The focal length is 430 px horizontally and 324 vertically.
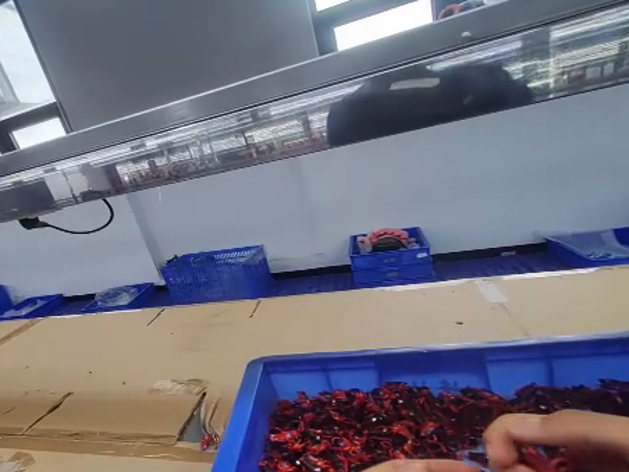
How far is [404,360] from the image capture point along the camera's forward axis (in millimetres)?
555

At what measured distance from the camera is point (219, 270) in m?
2.781

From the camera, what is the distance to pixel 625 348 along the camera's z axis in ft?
1.824

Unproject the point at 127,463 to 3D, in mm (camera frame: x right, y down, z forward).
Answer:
(-242, 409, 491)

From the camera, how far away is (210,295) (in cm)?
273.0

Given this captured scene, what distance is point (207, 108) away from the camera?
263mm

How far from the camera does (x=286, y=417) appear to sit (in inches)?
19.94

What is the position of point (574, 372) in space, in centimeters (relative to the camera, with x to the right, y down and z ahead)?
(27.6, 20.6, 56.0)

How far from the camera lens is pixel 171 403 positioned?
63.9 centimetres

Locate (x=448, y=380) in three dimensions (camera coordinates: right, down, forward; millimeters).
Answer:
(158, 236, 570)

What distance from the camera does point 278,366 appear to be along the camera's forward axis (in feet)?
1.838

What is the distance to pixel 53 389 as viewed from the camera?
2.346ft
